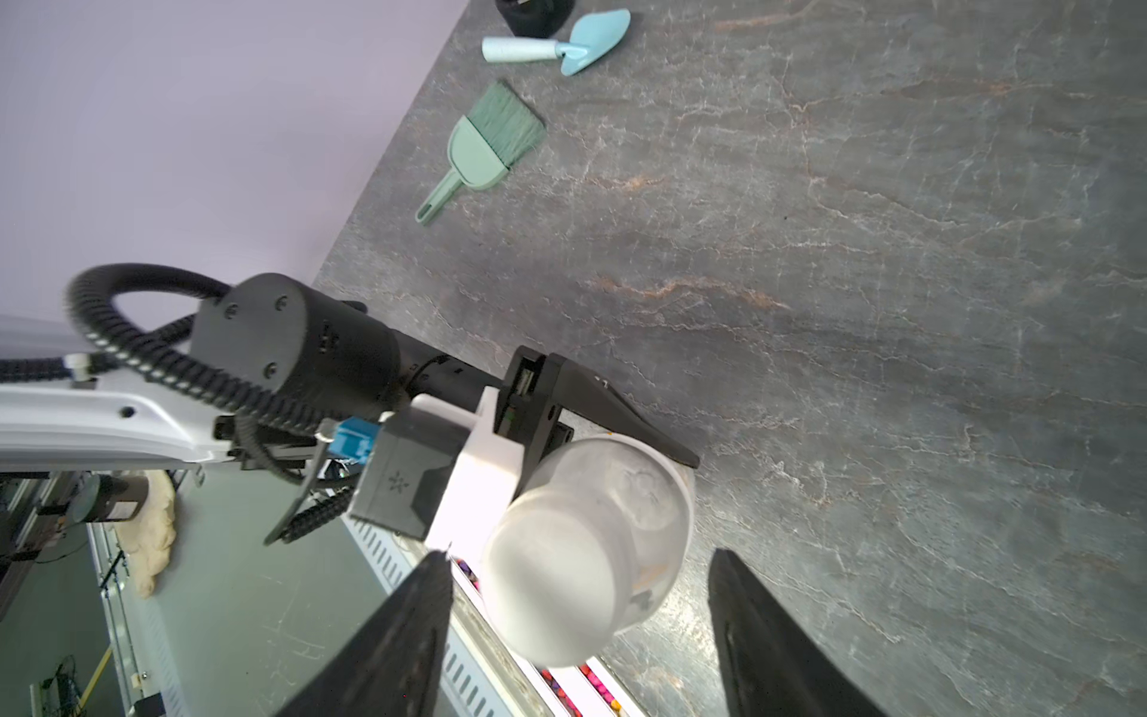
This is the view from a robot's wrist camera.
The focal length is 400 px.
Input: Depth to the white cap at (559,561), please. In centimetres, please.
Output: Measured from the camera, the white cap at (559,561) is 10.5 cm away.
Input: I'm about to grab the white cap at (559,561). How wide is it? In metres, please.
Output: The white cap at (559,561) measures 0.040 m across.
